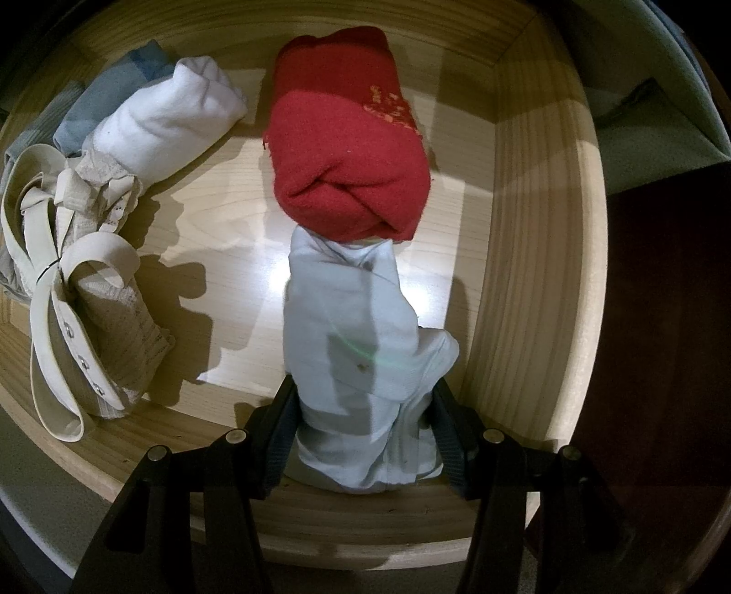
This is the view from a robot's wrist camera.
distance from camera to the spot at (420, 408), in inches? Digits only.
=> 4.0
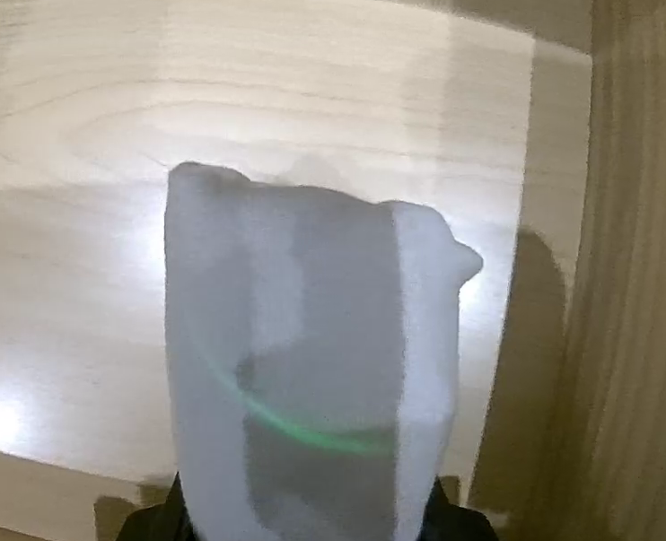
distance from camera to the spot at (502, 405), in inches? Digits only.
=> 5.1
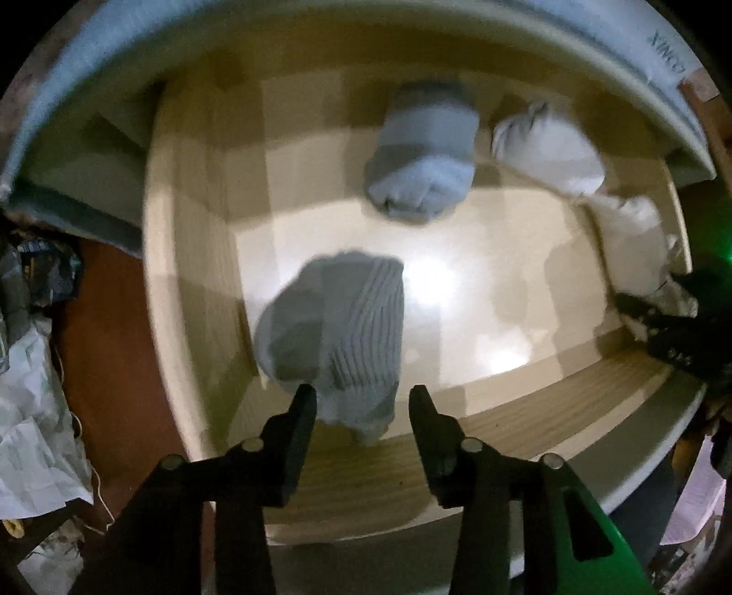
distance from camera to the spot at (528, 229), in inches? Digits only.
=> 7.1
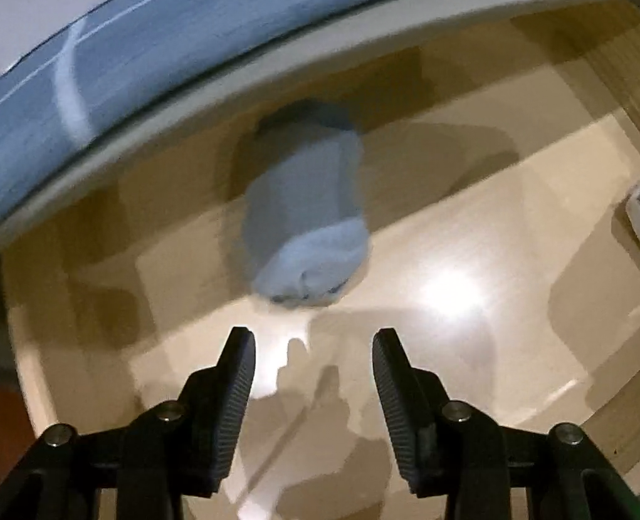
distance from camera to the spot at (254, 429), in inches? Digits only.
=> 7.0
